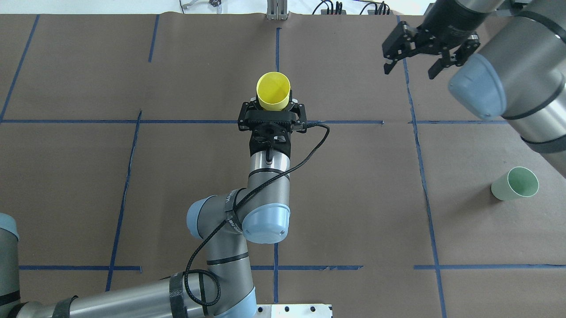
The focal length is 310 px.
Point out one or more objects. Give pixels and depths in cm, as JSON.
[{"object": "aluminium frame post", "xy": [277, 9], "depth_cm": 99.2}, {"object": "green plastic cup", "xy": [502, 188], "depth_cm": 78.2}]
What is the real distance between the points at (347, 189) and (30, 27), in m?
1.144
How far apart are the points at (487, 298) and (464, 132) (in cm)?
43.7
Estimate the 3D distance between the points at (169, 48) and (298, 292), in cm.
81.6
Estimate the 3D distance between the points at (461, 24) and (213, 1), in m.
0.996
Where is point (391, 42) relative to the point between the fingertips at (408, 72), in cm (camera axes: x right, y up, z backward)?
-5.9, 2.9, 7.7
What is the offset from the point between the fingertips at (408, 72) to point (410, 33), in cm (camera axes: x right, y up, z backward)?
-3.5, 3.6, 9.6
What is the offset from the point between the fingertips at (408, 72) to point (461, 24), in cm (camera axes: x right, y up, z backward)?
1.4, 2.6, 15.2
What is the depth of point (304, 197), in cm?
81.9
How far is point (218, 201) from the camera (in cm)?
54.7
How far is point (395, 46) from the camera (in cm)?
51.3
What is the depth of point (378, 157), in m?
0.862
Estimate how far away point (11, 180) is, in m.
0.824
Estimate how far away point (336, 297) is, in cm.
73.3
